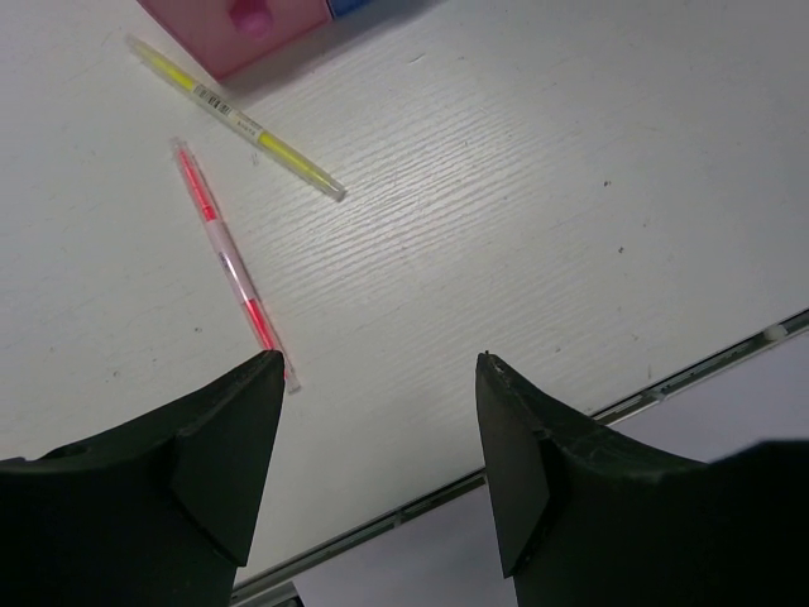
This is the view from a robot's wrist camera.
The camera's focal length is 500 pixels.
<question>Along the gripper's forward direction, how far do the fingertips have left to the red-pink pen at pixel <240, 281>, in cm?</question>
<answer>Approx. 9.8 centimeters.</answer>
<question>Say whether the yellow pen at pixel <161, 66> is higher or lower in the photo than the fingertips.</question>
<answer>Higher.</answer>
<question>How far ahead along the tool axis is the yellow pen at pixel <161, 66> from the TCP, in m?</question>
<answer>Approx. 0.199 meters.</answer>
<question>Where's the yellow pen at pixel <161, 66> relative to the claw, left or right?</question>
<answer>Left.</answer>
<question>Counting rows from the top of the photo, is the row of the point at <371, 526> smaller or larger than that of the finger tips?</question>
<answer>Larger.</answer>
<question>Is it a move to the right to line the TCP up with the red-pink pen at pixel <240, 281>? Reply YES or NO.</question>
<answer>NO.</answer>
